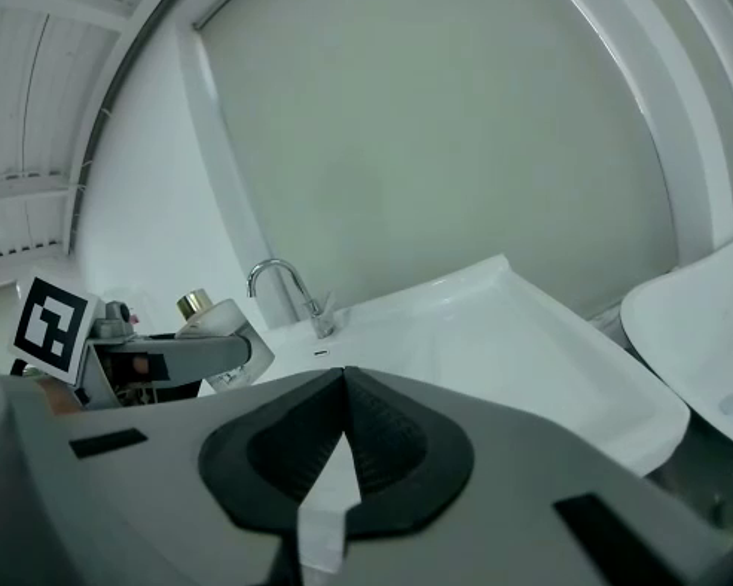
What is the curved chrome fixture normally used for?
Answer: Running water into the sink.
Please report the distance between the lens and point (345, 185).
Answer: 67.3 centimeters
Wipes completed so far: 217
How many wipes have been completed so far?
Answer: 217 wipes.
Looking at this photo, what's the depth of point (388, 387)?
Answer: 9.1 centimeters
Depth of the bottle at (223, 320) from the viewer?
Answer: 17.7 centimeters
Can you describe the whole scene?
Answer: A wide-angle view shows a glossy white sink counter with a chrome tap, set against a plain grey-green surface framed in white. On the left, another gripper-like device with a black-and-white square marker is next to a bottle. The dark jaws of the gripper carrying the camera are at the bottom.
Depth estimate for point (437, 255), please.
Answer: 68.2 centimeters
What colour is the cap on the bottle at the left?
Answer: The cap is gold.
